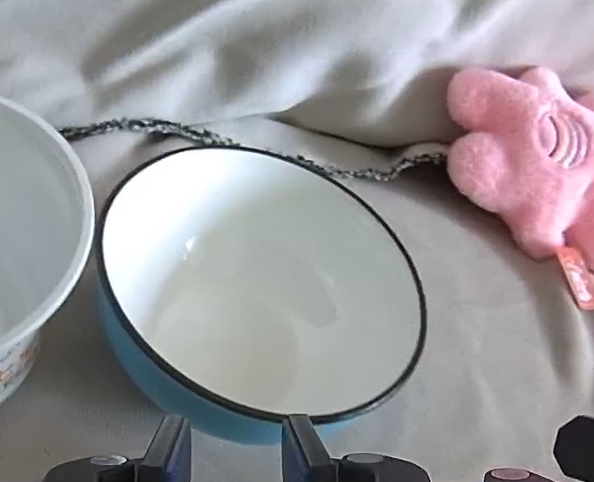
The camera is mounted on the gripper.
quick q: the point at x=333, y=334 farther from cam than the point at x=332, y=31? (Y/N)
N.
Which sits further from the lens, the point at x=541, y=410 or the point at x=454, y=43?
The point at x=454, y=43 is farther.
Depth reading at the point at x=470, y=282?
Around 41.7 cm.
What's the depth to the point at x=218, y=91?
It's roughly 41.5 cm from the lens.
What depth does the camera see the point at x=135, y=262 at?
Approximately 26.5 cm.
What's the distance between the point at x=218, y=91 and the point at x=454, y=43?
The distance is about 17.1 cm.
